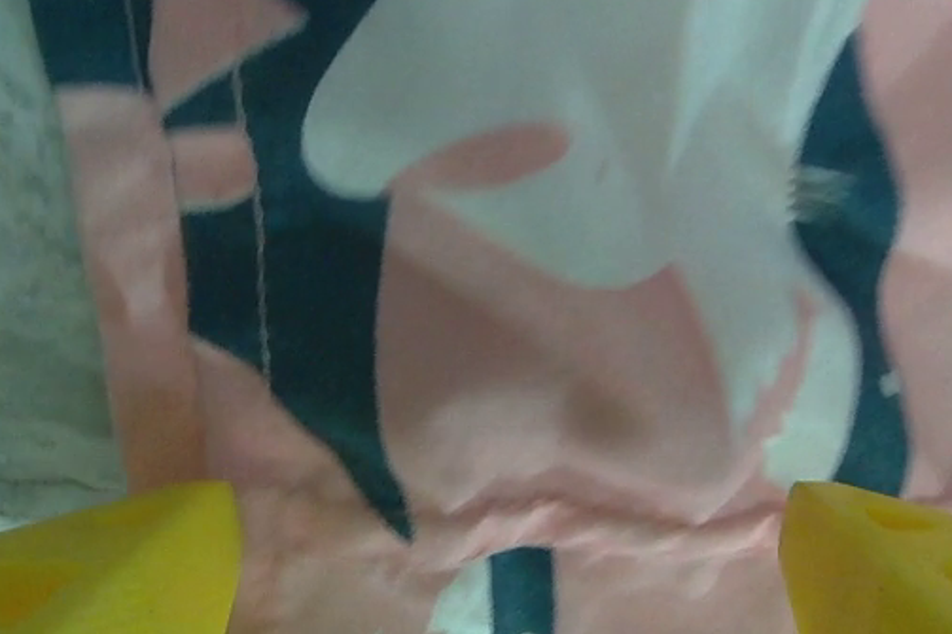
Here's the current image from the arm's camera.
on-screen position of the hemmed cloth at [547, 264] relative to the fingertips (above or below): Above.
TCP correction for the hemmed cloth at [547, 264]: Right: 0 inches, up: 1 inch.
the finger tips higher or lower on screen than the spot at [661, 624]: Higher.
